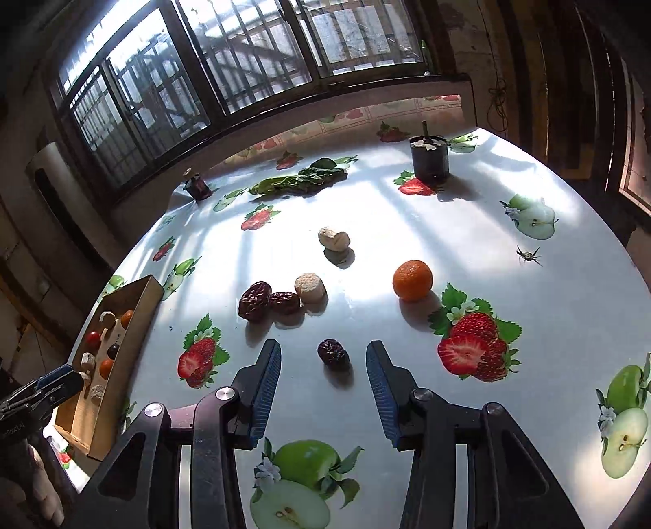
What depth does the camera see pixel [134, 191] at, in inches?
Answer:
Pixel [134, 191] sits about 52.7in away.
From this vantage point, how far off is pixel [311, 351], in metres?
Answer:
Approximately 0.204m.
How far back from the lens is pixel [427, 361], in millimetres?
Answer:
165mm, roughly.
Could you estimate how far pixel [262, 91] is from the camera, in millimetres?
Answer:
It's roughly 1061mm from the lens.
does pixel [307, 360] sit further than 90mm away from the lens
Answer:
Yes
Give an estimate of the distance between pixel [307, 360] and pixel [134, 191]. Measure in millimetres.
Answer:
1891mm
